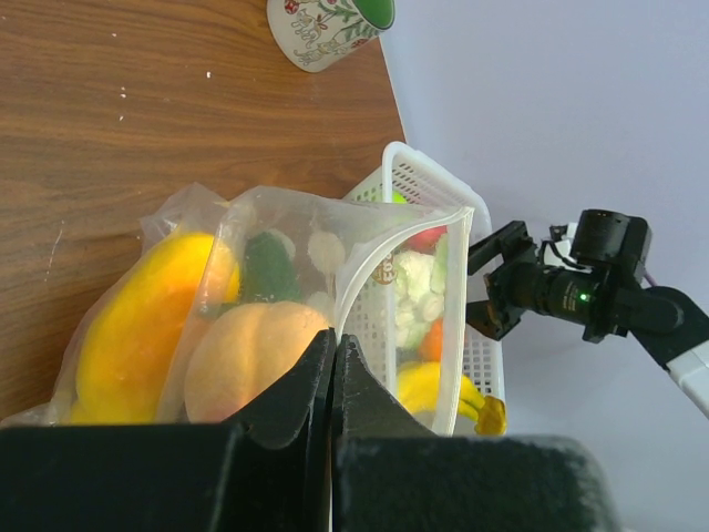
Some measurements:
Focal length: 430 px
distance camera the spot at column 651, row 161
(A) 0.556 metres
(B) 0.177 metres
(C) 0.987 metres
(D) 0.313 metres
A
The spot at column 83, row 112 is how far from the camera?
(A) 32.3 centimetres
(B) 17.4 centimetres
A
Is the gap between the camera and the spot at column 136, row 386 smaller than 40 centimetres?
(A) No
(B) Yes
B
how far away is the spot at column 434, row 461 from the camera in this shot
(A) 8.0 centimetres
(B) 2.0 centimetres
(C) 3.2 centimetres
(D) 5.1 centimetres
C
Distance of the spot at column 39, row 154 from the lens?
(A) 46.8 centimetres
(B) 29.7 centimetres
B
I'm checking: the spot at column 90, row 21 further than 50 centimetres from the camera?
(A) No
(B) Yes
A
